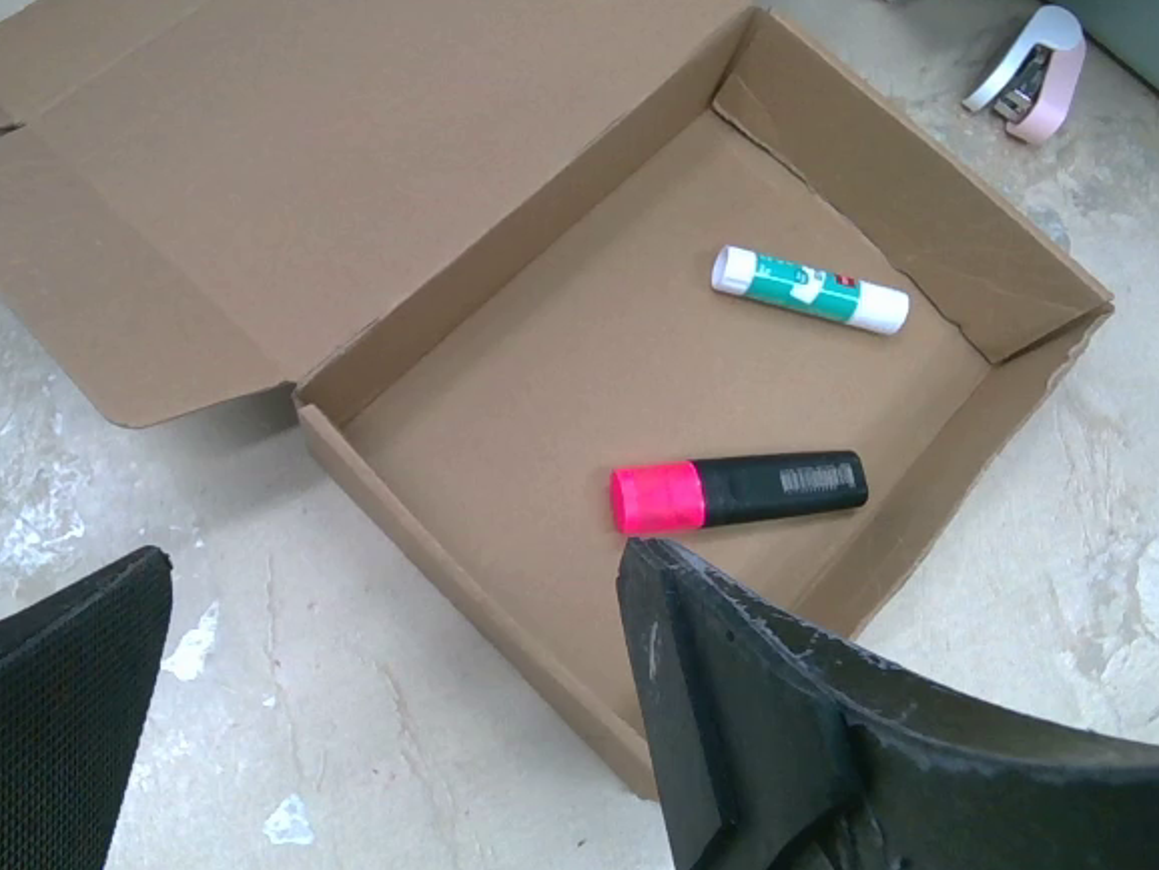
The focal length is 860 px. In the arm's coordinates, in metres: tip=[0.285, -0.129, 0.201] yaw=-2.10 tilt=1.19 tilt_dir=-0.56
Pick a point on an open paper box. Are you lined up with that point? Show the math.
Open paper box: at (534, 353)
Going straight down, the gripper lands at: (386, 646)
Gap right in the picture ≈ 0.058 m
Gap up in the picture ≈ 0.119 m
Picture right, in the arm's axes = (cos(yaw), sin(yaw)) = (cos(-2.10), sin(-2.10)) = (-0.505, -0.863)
Picture up, in the arm's axes = (-sin(yaw), cos(yaw)) = (0.863, -0.505)
Move = gap right × picture right + gap up × picture up = 0.058 × (-0.505, -0.863) + 0.119 × (0.863, -0.505) = (0.073, -0.110) m
New position = tip + move = (0.285, -0.129) + (0.073, -0.110) = (0.358, -0.239) m
Length of the move = √(0.073² + (-0.110)²) = 0.132 m
Lined up (within 0.02 m)? 0.132 ≥ 0.02, so no
